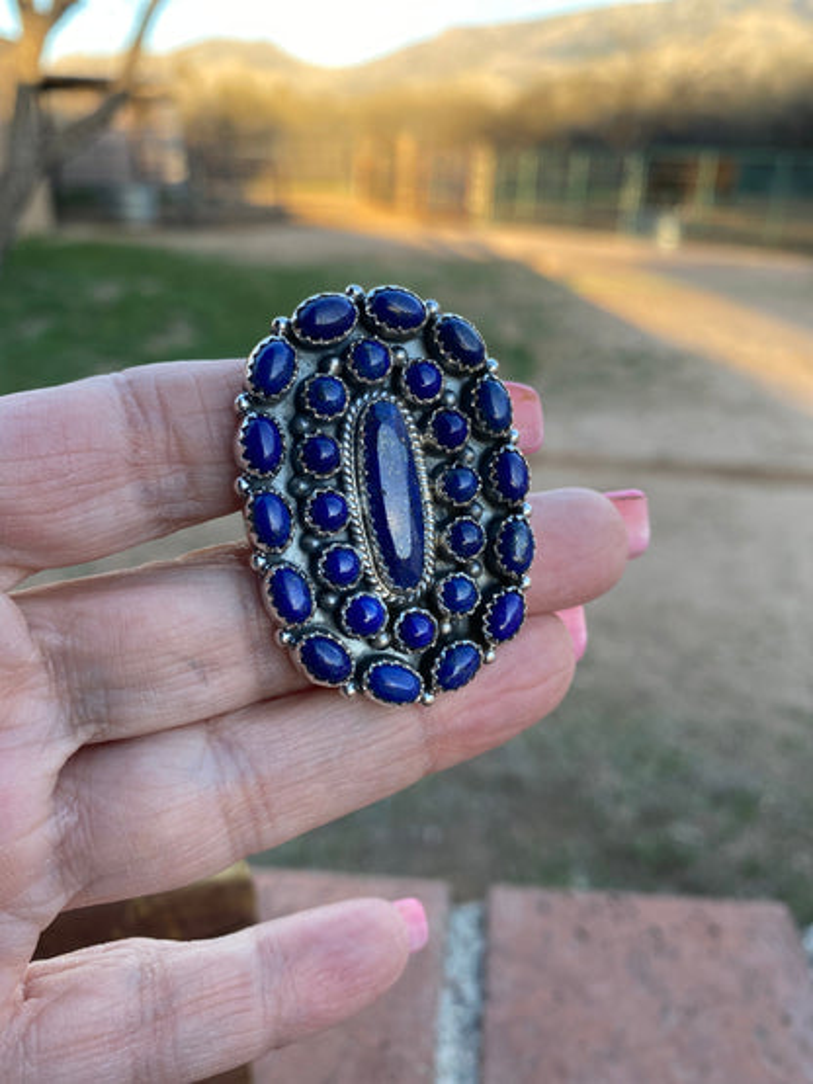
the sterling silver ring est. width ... 4 centimetres
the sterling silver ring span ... 5 centimetres
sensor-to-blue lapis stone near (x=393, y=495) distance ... 16 centimetres
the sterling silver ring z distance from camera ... 16 centimetres
